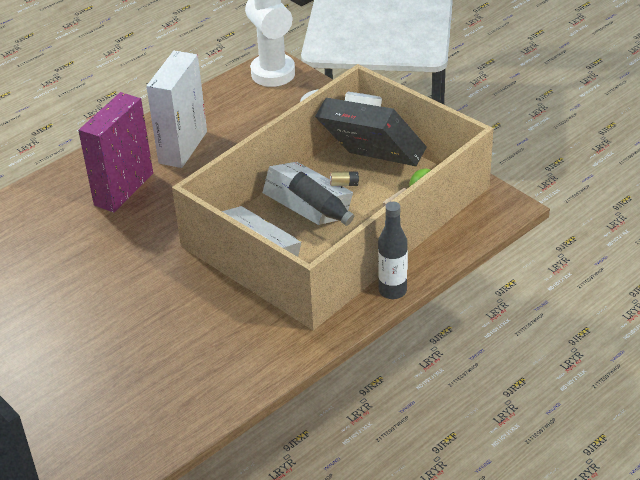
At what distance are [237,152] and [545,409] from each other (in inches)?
44.97

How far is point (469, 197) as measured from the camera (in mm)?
2853

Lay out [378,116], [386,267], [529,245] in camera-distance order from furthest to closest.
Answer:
[529,245] → [378,116] → [386,267]

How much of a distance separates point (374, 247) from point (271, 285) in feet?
0.75

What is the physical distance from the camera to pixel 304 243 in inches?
109.58

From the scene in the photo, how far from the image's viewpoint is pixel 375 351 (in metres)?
3.50

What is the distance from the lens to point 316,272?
2.50 metres

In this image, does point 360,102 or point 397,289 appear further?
point 360,102

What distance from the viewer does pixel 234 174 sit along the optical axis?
280.7 centimetres

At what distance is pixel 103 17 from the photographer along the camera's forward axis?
4.86 m

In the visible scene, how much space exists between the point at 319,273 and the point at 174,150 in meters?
0.64

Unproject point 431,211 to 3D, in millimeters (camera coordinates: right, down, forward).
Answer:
(243, -62, 2746)

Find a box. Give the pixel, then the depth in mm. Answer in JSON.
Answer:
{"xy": [116, 151], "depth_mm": 2822}

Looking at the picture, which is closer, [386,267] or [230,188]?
[386,267]

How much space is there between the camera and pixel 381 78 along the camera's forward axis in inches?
116.27

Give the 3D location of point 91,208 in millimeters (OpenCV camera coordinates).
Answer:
(-527, -73, 2906)

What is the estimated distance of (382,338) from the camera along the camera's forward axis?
353.6cm

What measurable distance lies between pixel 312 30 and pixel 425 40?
0.35 metres
